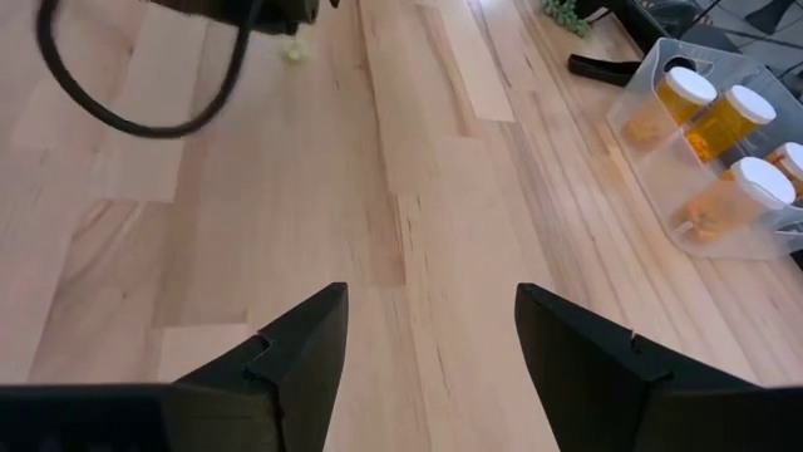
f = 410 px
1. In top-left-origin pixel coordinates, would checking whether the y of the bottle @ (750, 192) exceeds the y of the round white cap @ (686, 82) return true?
Yes
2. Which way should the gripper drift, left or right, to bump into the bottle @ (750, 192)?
Right
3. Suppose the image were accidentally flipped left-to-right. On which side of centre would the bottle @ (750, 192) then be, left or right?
Left
